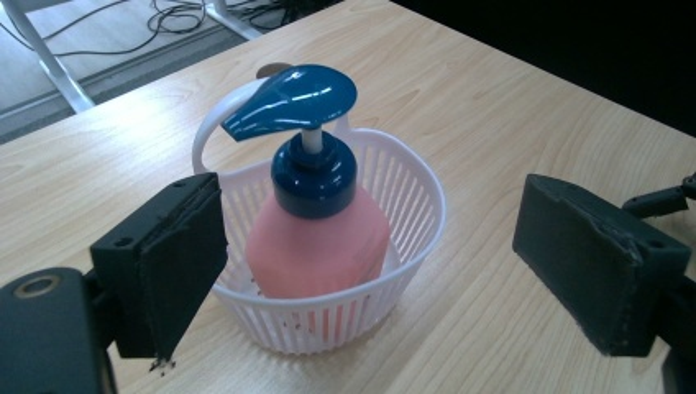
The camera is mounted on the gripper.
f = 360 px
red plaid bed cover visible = No.
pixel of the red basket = Red basket not found.
pink pump bottle position in the image = (320, 242)
the point at (488, 97) camera depth = 40.3 centimetres.
small white slotted basket (x, y) = (411, 204)
deeper object, the point at (235, 301) vs the point at (672, 235) = The point at (672, 235).
